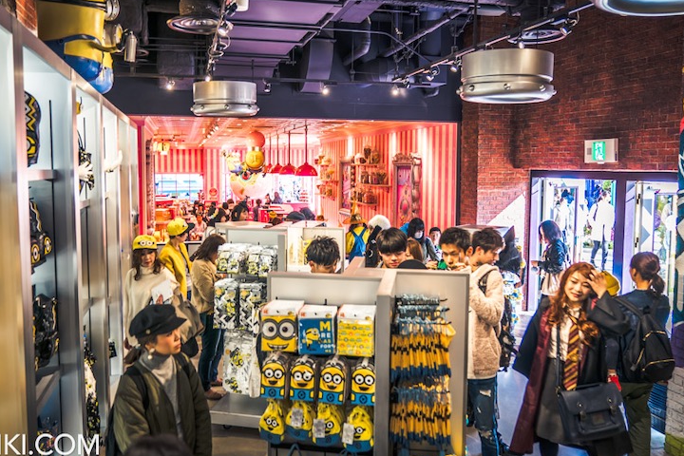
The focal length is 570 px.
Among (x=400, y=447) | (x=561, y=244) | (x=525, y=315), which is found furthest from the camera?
(x=525, y=315)

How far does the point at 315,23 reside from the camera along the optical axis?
4776mm

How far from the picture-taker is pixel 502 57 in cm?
355

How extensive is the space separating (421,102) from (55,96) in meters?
7.23

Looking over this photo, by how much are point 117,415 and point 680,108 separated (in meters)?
6.04

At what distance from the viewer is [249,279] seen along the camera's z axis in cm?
507

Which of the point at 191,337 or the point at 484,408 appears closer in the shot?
the point at 484,408

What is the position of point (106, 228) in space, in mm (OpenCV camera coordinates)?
(-2031, 4, 4886)

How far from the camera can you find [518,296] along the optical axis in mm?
7960

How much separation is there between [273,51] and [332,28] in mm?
2136

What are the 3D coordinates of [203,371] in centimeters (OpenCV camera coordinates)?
(-133, 138, 552)

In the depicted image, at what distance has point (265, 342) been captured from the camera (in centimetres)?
306

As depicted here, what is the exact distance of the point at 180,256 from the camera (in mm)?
5943

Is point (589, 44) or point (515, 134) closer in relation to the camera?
point (589, 44)

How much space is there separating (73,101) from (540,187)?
7.34 meters

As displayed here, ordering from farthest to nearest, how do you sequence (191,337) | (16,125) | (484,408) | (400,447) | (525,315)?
1. (525,315)
2. (191,337)
3. (484,408)
4. (400,447)
5. (16,125)

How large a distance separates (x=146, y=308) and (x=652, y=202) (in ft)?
19.5

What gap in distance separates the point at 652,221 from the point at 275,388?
5.46 metres

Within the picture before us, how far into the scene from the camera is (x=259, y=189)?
942 inches

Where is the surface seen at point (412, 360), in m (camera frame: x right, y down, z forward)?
(0.36, 0.67, 2.97)

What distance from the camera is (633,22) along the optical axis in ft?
21.8

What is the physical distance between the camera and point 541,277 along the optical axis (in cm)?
859
